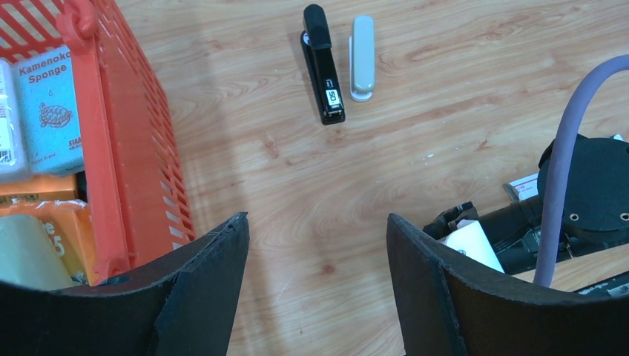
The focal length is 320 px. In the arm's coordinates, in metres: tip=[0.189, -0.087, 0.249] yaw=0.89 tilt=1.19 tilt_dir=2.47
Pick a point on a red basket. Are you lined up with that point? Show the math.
Red basket: at (107, 110)
Going straight down, the gripper lands at: (317, 255)
Gap right in the picture ~ -0.126 m
Gap up in the picture ~ 0.067 m
Picture right, in the arm's axes = (cos(yaw), sin(yaw)) = (cos(0.89), sin(0.89)) = (0.629, 0.777)
Picture up, in the arm's axes = (-sin(yaw), cos(yaw)) = (-0.777, 0.629)
Move = gap right * picture right + gap up * picture up = -0.126 * (0.629, 0.777) + 0.067 * (-0.777, 0.629) = (-0.131, -0.056) m
Target = tip + move = (0.189, -0.087) + (-0.131, -0.056) = (0.058, -0.143) m
Length of the move = sqrt((-0.131)**2 + (-0.056)**2) = 0.142 m
Lined up (within 0.02 m)? 0.142 >= 0.02, so no
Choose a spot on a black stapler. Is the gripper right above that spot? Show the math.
Black stapler: at (315, 36)
Going straight down, the gripper lands at: (317, 255)
Gap right in the picture ~ -0.007 m
Gap up in the picture ~ 0.265 m
Picture right, in the arm's axes = (cos(yaw), sin(yaw)) = (cos(0.89), sin(0.89)) = (0.629, 0.777)
Picture up, in the arm's axes = (-sin(yaw), cos(yaw)) = (-0.777, 0.629)
Move = gap right * picture right + gap up * picture up = -0.007 * (0.629, 0.777) + 0.265 * (-0.777, 0.629) = (-0.210, 0.161) m
Target = tip + move = (0.189, -0.087) + (-0.210, 0.161) = (-0.021, 0.074) m
Length of the move = sqrt((-0.210)**2 + 0.161**2) = 0.265 m
Lined up (within 0.02 m)? 0.265 >= 0.02, so no
